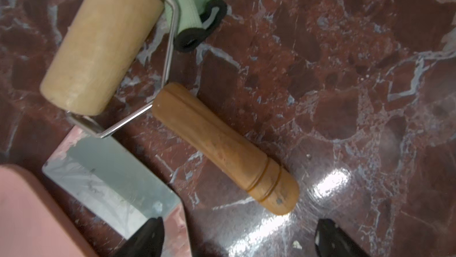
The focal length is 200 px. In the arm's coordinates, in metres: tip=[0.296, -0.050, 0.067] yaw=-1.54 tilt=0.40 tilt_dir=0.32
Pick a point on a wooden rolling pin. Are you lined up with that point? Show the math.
Wooden rolling pin: pixel (255, 172)
Spot straight below the gripper: (246, 190)
Offset right in the picture ≈ 0.005 m
Offset up in the picture ≈ 0.013 m
Picture right, in the arm's axes = (cos(yaw), sin(yaw)) = (cos(-1.54), sin(-1.54)) = (0.031, -1.000)
Picture up, in the arm's axes = (-sin(yaw), cos(yaw)) = (1.000, 0.031)
Move = offset right × picture right + offset up × picture up = 0.005 × (0.031, -1.000) + 0.013 × (1.000, 0.031) = (0.013, -0.005) m
Target = tip + move = (0.296, -0.050) + (0.013, -0.005) = (0.309, -0.055) m
Length of the move = √(0.013² + (-0.005)²) = 0.014 m
Lined up (within 0.02 m)? 0.014 < 0.02, so yes
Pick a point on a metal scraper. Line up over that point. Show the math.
Metal scraper: pixel (93, 168)
Spot straight below the gripper: (246, 190)
Offset right in the picture ≈ -0.127 m
Offset up in the picture ≈ 0.004 m
Picture right, in the arm's axes = (cos(yaw), sin(yaw)) = (cos(-1.54), sin(-1.54)) = (0.031, -1.000)
Picture up, in the arm's axes = (-sin(yaw), cos(yaw)) = (1.000, 0.031)
Move = offset right × picture right + offset up × picture up = -0.127 × (0.031, -1.000) + 0.004 × (1.000, 0.031) = (0.000, 0.127) m
Target = tip + move = (0.296, -0.050) + (0.000, 0.127) = (0.296, 0.077) m
Length of the move = √(0.000² + 0.127²) = 0.127 m
Lined up before moving (within 0.02 m)? 0.127 ≥ 0.02, so no
